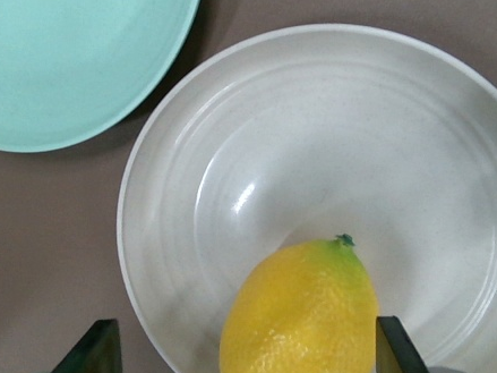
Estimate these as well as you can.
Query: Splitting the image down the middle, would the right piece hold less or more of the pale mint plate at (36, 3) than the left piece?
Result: less
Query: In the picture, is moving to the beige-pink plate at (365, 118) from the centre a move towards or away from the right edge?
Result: towards
